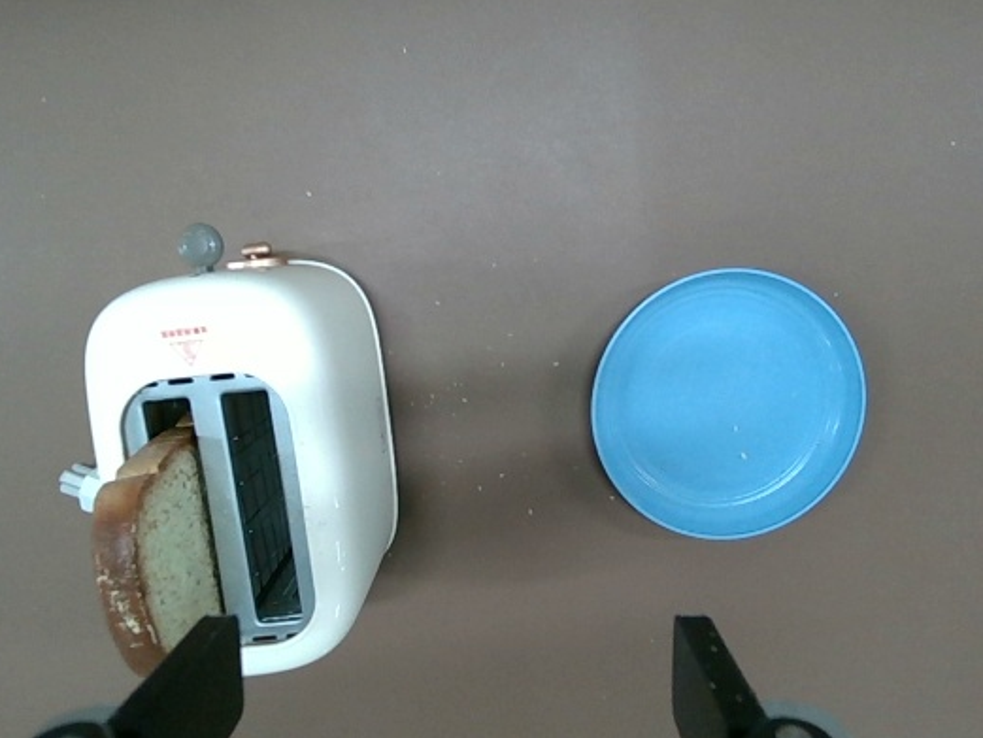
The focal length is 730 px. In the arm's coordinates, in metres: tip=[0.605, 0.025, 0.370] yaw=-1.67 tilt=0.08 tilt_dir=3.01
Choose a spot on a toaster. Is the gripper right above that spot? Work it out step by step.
Toaster: pixel (259, 346)
Where the gripper would land: (493, 350)
Gap right in the picture ~ -0.116 m
Gap up in the picture ~ 0.033 m
Picture right, in the arm's axes = (cos(yaw), sin(yaw)) = (cos(-1.67), sin(-1.67)) = (-0.099, -0.995)
Picture up, in the arm's axes = (-sin(yaw), cos(yaw)) = (0.995, -0.099)
Move = gap right * picture right + gap up * picture up = -0.116 * (-0.099, -0.995) + 0.033 * (0.995, -0.099) = (0.044, 0.112) m
Target = tip + move = (0.605, 0.025) + (0.044, 0.112) = (0.649, 0.137) m
Distance to move = sqrt(0.044**2 + 0.112**2) = 0.120 m
Lined up (within 0.02 m)? 0.120 >= 0.02, so no
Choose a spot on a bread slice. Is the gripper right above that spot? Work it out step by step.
Bread slice: pixel (153, 548)
Where the gripper would land: (493, 350)
Gap right in the picture ~ -0.154 m
Gap up in the picture ~ -0.051 m
Picture right, in the arm's axes = (cos(yaw), sin(yaw)) = (cos(-1.67), sin(-1.67)) = (-0.099, -0.995)
Picture up, in the arm's axes = (-sin(yaw), cos(yaw)) = (0.995, -0.099)
Move = gap right * picture right + gap up * picture up = -0.154 * (-0.099, -0.995) + (-0.051) * (0.995, -0.099) = (-0.035, 0.158) m
Target = tip + move = (0.605, 0.025) + (-0.035, 0.158) = (0.570, 0.183) m
Distance to move = sqrt((-0.035)**2 + 0.158**2) = 0.162 m
Lined up (within 0.02 m)? 0.162 >= 0.02, so no
